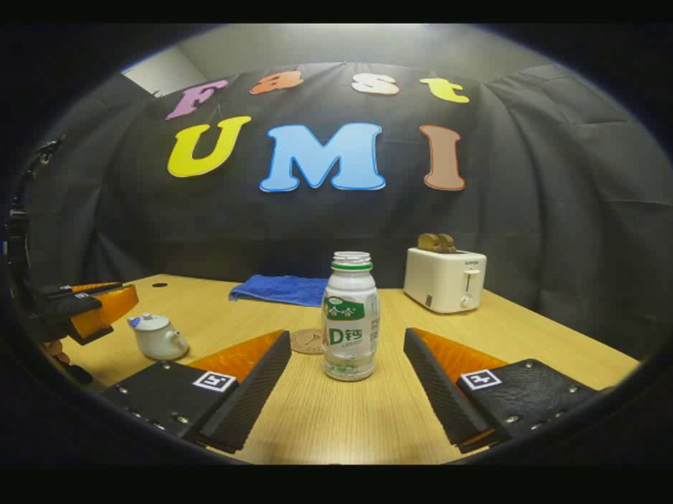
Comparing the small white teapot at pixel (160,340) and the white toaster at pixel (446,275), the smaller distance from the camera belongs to the small white teapot.
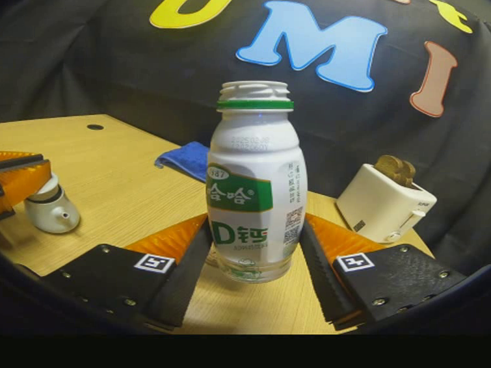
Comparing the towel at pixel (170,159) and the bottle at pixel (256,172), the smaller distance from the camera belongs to the bottle.
